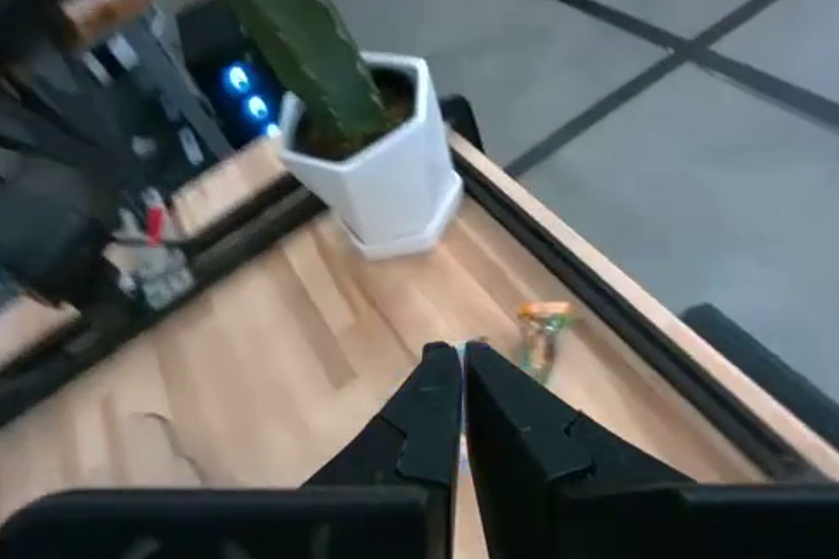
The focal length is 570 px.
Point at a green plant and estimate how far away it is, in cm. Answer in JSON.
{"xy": [279, 4], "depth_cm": 36.9}
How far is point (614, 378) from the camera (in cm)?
41.1
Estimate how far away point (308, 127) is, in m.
0.48
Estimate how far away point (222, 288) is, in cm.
59.5
